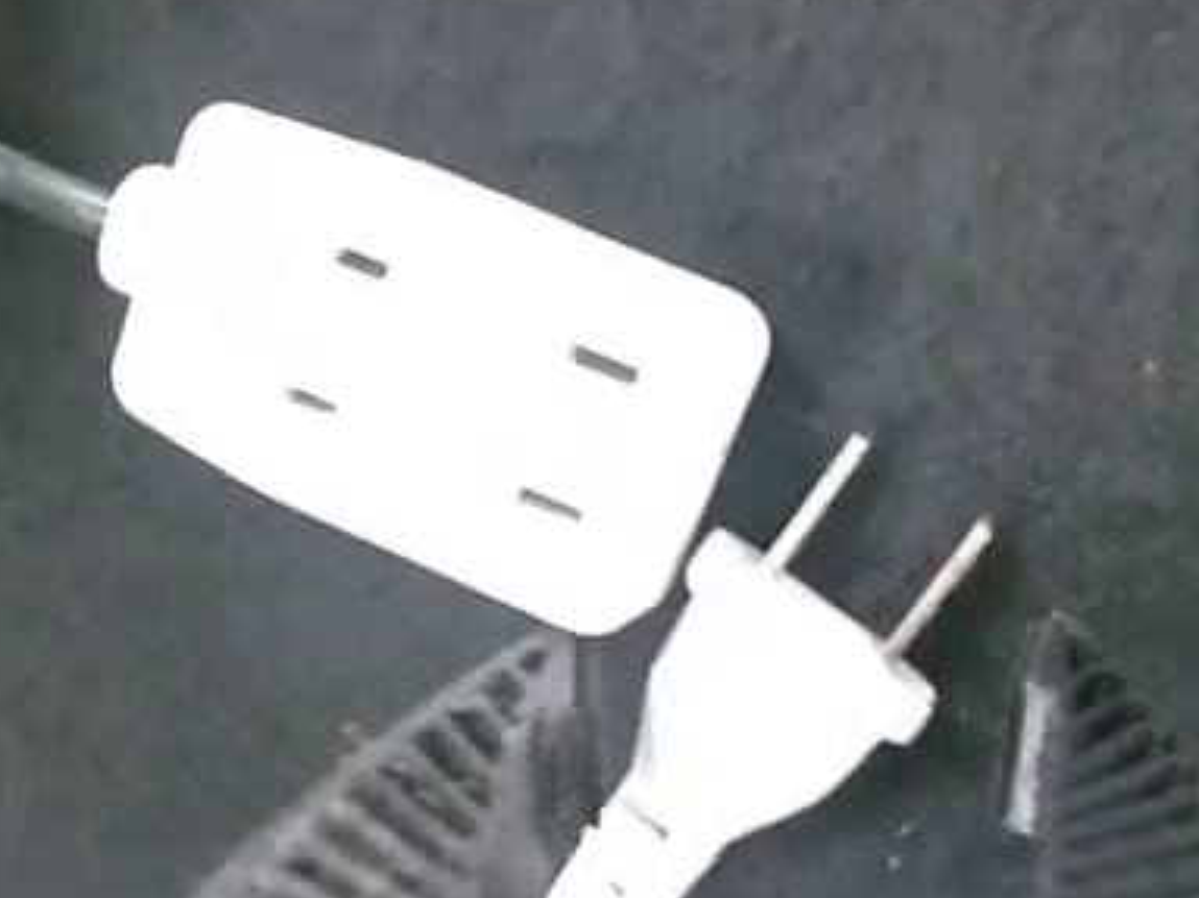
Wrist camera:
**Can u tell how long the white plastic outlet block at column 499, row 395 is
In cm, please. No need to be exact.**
6cm.

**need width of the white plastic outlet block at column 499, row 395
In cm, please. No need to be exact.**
Best guess: 3cm.

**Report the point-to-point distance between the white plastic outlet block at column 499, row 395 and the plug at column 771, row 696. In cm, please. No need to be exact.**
Approximately 3cm.

